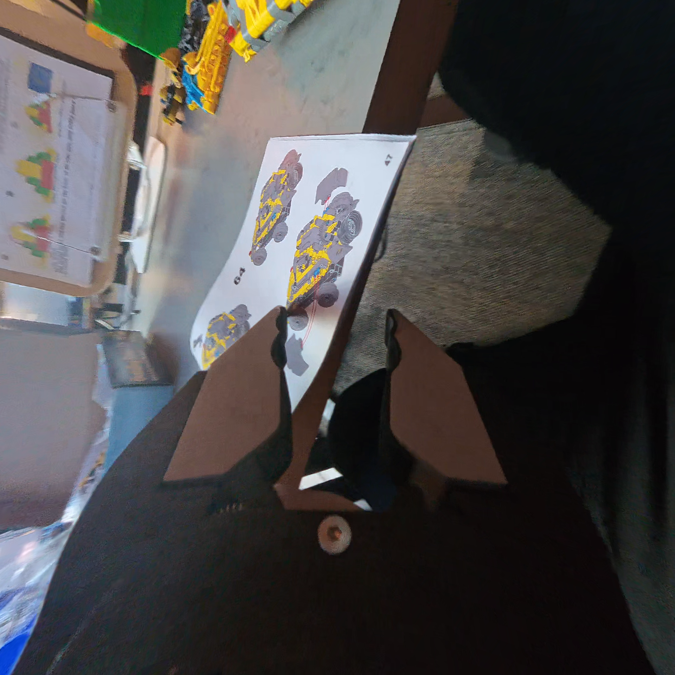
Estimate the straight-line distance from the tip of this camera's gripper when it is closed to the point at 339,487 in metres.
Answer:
0.349

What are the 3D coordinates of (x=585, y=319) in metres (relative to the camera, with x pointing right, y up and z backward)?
(0.147, 0.010, -0.167)

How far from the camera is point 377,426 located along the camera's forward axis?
24.9 centimetres

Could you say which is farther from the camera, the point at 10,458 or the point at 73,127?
the point at 10,458

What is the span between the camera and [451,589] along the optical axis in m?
0.044

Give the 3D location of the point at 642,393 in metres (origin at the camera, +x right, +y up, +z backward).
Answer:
(0.138, -0.025, -0.129)

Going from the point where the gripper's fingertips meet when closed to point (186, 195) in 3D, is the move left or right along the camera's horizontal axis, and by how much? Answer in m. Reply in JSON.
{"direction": "left", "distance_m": 0.179}

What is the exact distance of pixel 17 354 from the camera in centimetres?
40.2

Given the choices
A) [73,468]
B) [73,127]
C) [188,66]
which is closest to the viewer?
[188,66]

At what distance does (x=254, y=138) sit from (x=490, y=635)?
26.5 cm

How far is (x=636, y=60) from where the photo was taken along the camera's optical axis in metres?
0.119

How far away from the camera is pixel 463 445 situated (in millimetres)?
69

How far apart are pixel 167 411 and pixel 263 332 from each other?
1.72 inches

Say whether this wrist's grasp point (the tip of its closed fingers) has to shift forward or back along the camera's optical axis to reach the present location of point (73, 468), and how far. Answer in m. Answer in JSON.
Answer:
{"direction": "forward", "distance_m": 0.322}

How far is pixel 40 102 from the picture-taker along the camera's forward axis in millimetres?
366

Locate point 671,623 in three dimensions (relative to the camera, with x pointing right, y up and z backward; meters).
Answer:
(0.133, -0.114, -0.113)

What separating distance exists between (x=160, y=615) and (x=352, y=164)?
0.489 feet

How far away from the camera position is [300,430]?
168 millimetres

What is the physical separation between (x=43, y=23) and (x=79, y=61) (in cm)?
4.9

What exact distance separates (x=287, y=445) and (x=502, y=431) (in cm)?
5.7

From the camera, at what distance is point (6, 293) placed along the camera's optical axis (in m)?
4.064

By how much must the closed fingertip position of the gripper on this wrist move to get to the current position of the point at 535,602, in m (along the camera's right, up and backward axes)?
(0.030, -0.055, 0.110)

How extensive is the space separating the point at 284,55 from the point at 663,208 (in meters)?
0.225

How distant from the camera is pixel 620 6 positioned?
0.117 m

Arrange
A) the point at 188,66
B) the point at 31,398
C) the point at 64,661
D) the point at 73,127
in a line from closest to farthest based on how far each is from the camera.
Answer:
1. the point at 64,661
2. the point at 188,66
3. the point at 73,127
4. the point at 31,398

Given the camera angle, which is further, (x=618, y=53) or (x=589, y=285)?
(x=589, y=285)

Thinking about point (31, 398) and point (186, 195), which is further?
point (31, 398)
